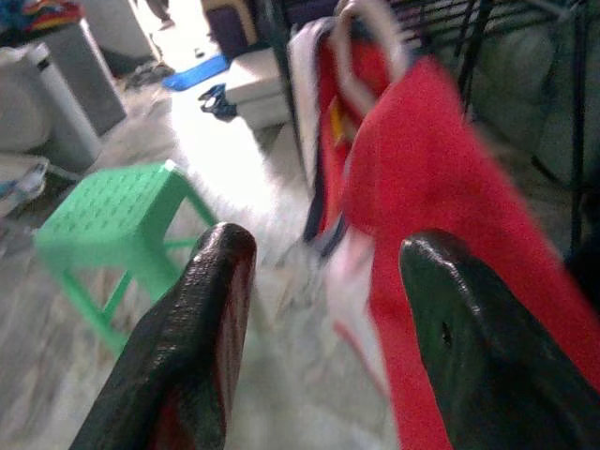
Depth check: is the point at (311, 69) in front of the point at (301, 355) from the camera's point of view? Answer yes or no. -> Yes.
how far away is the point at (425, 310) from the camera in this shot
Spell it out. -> Eighty-eight millimetres.
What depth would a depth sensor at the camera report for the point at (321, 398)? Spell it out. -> Eight hundred thirteen millimetres.
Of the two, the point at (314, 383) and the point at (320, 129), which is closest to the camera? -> The point at (320, 129).
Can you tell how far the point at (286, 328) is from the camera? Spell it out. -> Nine hundred forty-eight millimetres.
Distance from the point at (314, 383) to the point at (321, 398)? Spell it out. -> Thirty-six millimetres.
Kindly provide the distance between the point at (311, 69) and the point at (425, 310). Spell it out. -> Two hundred seven millimetres.
